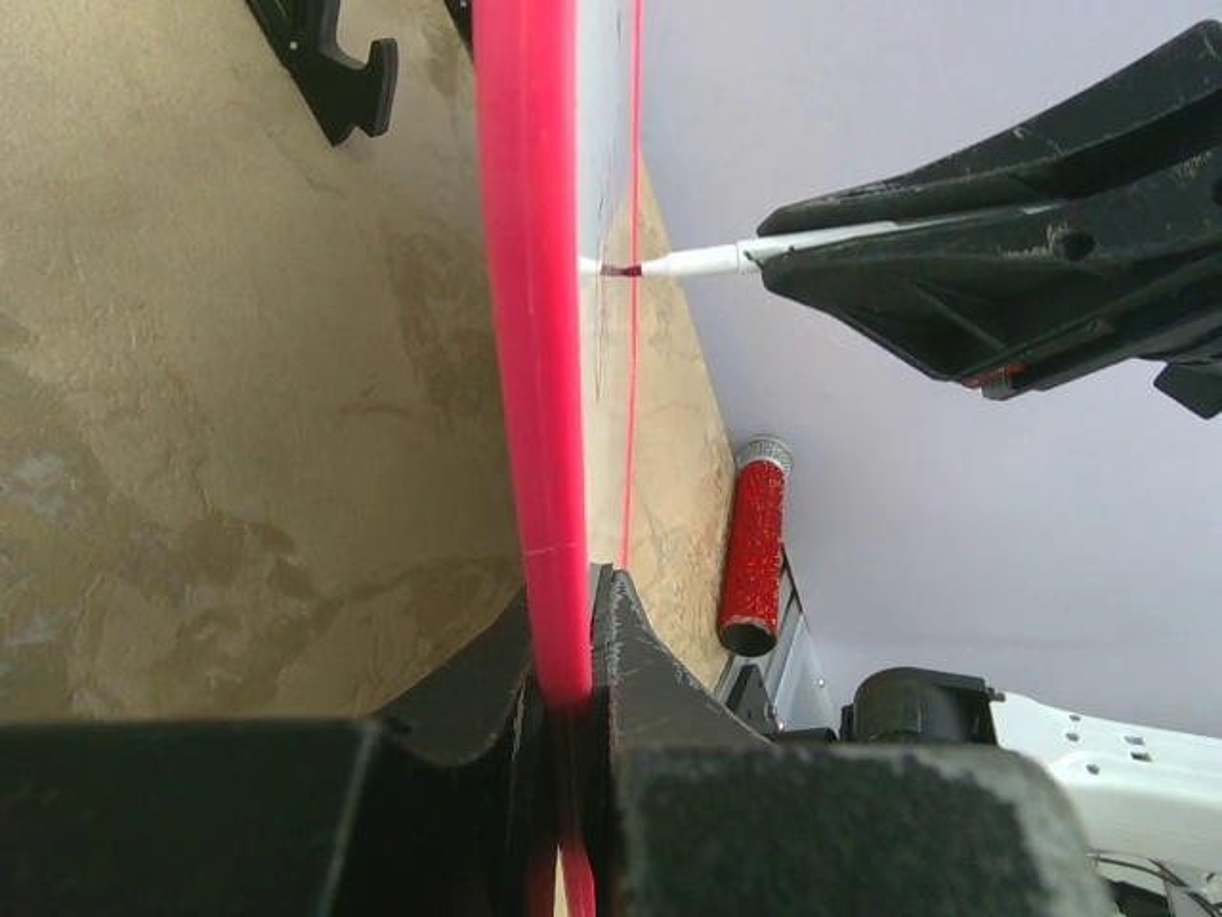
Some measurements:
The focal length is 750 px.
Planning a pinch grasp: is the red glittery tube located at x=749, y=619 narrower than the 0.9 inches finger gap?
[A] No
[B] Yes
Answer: [A]
